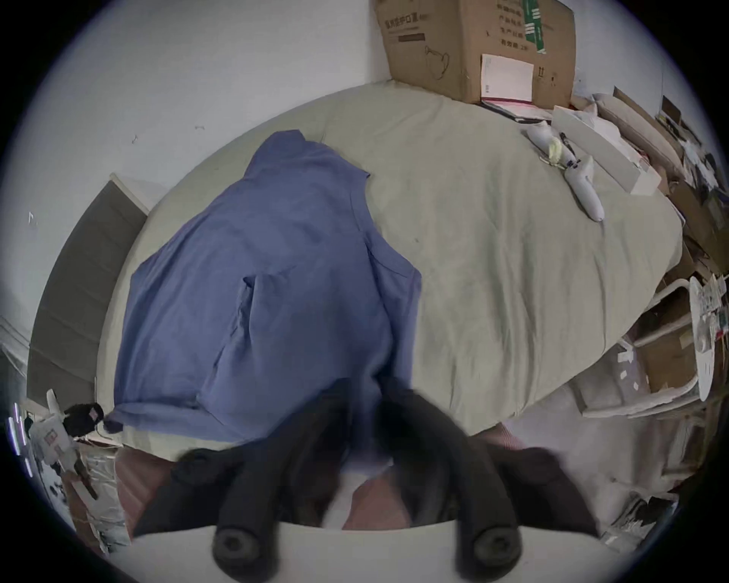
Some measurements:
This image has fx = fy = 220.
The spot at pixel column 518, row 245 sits 18.0 centimetres from the camera.
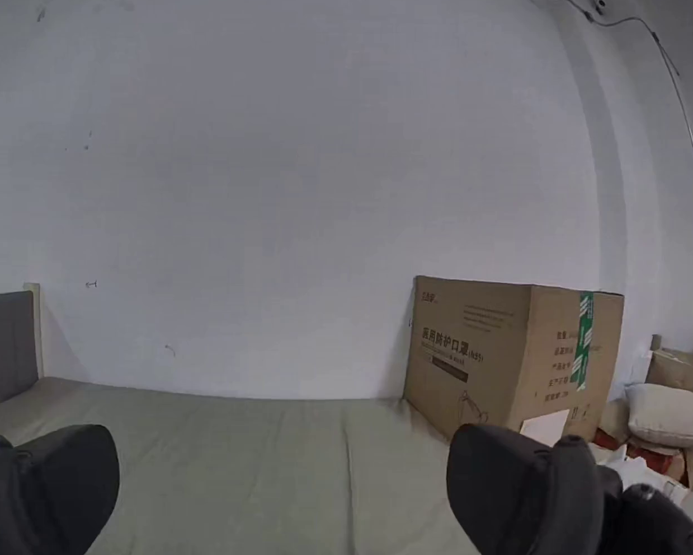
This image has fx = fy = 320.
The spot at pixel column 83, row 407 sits 70.2 centimetres from the camera.
